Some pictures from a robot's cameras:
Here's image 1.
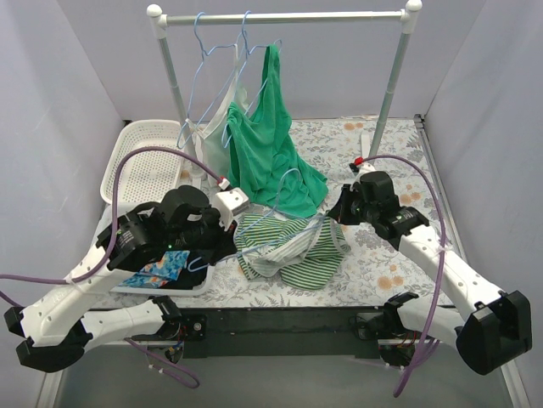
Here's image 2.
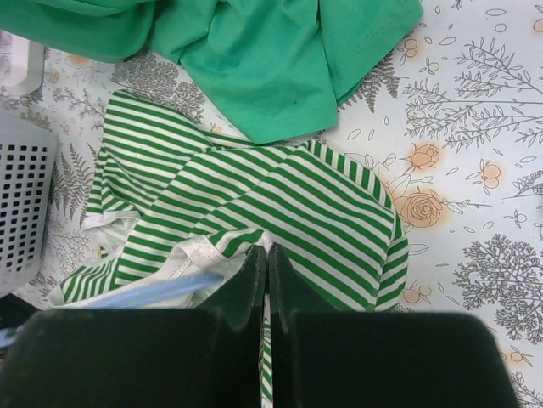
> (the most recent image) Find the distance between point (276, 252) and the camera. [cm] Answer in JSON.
{"estimate_cm": 13}
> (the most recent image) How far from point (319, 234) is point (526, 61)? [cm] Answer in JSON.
{"estimate_cm": 18}
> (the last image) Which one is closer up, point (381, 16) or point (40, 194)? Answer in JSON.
{"estimate": "point (381, 16)"}
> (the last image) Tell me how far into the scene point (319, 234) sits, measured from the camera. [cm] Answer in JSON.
{"estimate_cm": 23}
